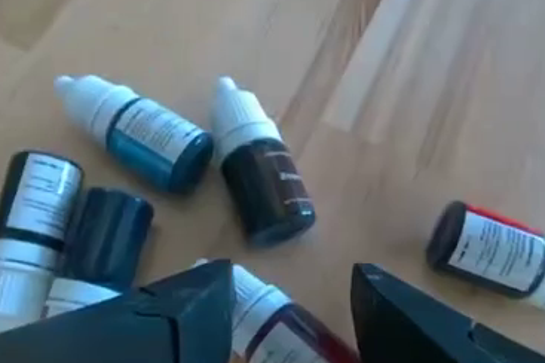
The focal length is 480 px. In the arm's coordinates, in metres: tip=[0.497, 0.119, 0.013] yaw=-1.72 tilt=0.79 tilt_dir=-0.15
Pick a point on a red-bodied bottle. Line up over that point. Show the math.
Red-bodied bottle: at (279, 347)
Going straight down, the gripper lands at: (295, 291)
Offset right in the picture: about -0.004 m
Offset up in the picture: about -0.014 m
Picture right, in the arm's axes = (cos(yaw), sin(yaw)) = (cos(-1.72), sin(-1.72)) = (-0.149, -0.989)
Picture up, in the arm's axes = (-sin(yaw), cos(yaw)) = (0.989, -0.149)
Move = offset right * picture right + offset up * picture up = -0.004 * (-0.149, -0.989) + (-0.014) * (0.989, -0.149) = (-0.013, 0.006) m
Goal = tip + move = (0.497, 0.119) + (-0.013, 0.006) = (0.484, 0.125) m
Length of the move = sqrt((-0.013)^2 + 0.006^2) = 0.014 m
Lined up to begin with (within 0.02 m)? 0.014 < 0.02, so yes
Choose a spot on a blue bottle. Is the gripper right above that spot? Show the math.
Blue bottle: at (140, 131)
Going straight down, the gripper lands at: (295, 291)
Offset right in the picture: about -0.039 m
Offset up in the picture: about 0.040 m
Picture right, in the arm's axes = (cos(yaw), sin(yaw)) = (cos(-1.72), sin(-1.72)) = (-0.149, -0.989)
Picture up, in the arm's axes = (-sin(yaw), cos(yaw)) = (0.989, -0.149)
Move = offset right * picture right + offset up * picture up = -0.039 * (-0.149, -0.989) + 0.040 * (0.989, -0.149) = (0.045, 0.033) m
Goal = tip + move = (0.497, 0.119) + (0.045, 0.033) = (0.542, 0.152) m
Length of the move = sqrt(0.045^2 + 0.033^2) = 0.056 m
Lined up (within 0.02 m)? 0.056 >= 0.02, so no
